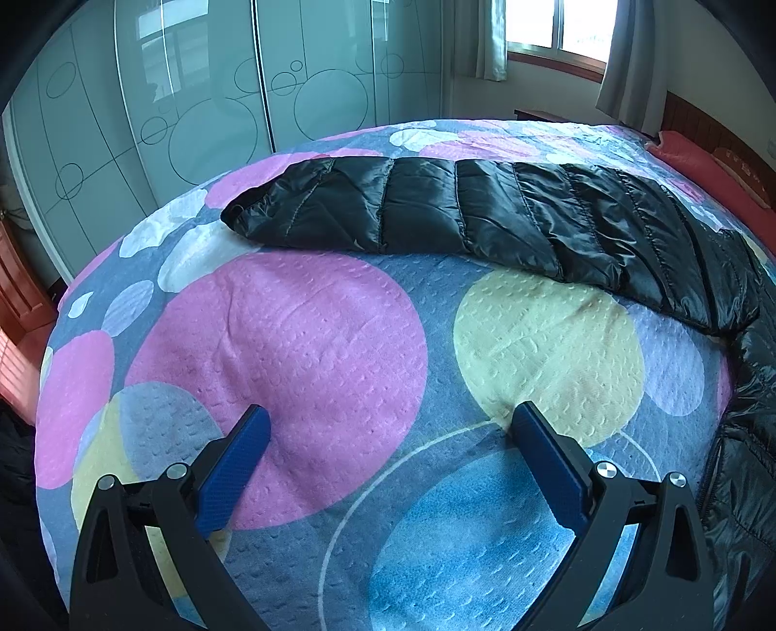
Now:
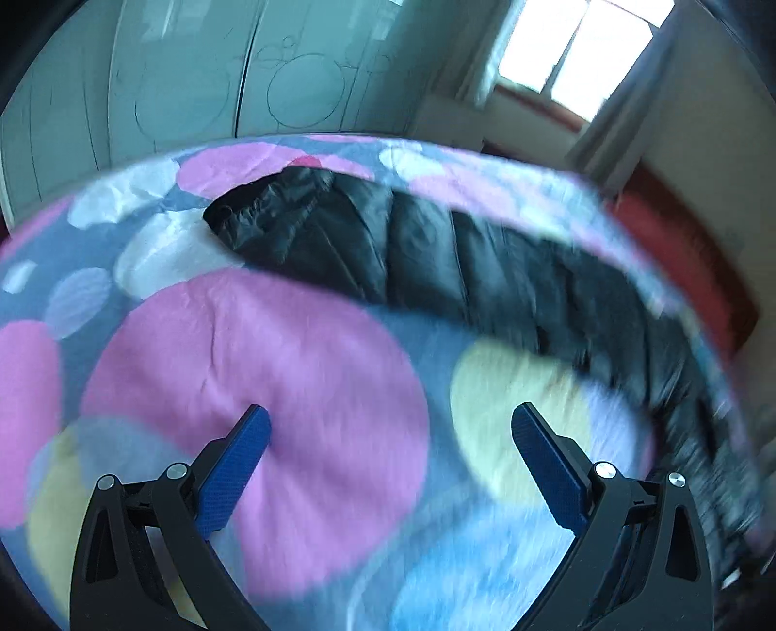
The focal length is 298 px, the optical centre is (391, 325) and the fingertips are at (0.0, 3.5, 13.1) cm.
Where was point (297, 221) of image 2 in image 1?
[300, 202]
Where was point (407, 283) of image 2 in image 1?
[402, 230]
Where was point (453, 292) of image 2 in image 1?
[451, 230]
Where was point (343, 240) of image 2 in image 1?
[340, 207]
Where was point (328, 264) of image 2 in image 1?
[327, 229]
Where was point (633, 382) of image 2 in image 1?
[690, 304]
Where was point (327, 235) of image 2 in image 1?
[326, 206]
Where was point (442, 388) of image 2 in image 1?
[444, 320]
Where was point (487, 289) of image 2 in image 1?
[491, 221]
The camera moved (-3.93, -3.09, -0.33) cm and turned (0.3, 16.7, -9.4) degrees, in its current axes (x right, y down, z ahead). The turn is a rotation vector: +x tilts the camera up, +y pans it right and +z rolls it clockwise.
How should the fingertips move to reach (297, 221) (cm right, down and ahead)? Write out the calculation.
Match in image 1: (300, 202)
Lens distortion: small
Without the rotation = (300, 202) rotated by (-0.3, -16.7, 9.4) degrees = (219, 165)
Disparity in x = 219 − 297 = -78 px
Pixels from centre = 219 − 391 = -172 px
Depth = (focal length × move right − pixels from centre × move ahead) ÷ disparity = (298 × (-3.93) − (-172) × (-0.33)) ÷ (-78) = (-1171.14 − 56.76) ÷ (-78) = -1227.9 ÷ (-78) = 15.7 cm
Right of the camera ≈ -5.4 cm
Down from the camera ≈ -6.0 cm
Offset = (right, down, depth) − fingertips = (-5.4, -6.0, 15.7) − (0.0, 3.5, 13.1) = (-5.4, -9.5, 2.6) cm
If I closed now, would that point be between the fingertips? no
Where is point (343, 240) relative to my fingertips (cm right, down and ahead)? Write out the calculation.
Match in image 1: (340, 207)
Lens distortion: small
Without the rotation = (340, 207) rotated by (-0.3, -16.7, 9.4) degrees = (266, 184)
Disparity in x = 266 − 343 = -77 px
Pixels from centre = 266 − 391 = -125 px
Depth = (focal length × move right − pixels from centre × move ahead) ÷ disparity = (298 × (-3.93) − (-125) × (-0.33)) ÷ (-77) = (-1171.14 − 41.25) ÷ (-77) = -1212.39 ÷ (-77) = 15.7 cm
Right of the camera ≈ -2.6 cm
Down from the camera ≈ -4.7 cm
Offset = (right, down, depth) − fingertips = (-2.6, -4.7, 15.7) − (0.0, 3.5, 13.1) = (-2.6, -8.2, 2.6) cm
If I closed now, would that point be between the fingertips? no
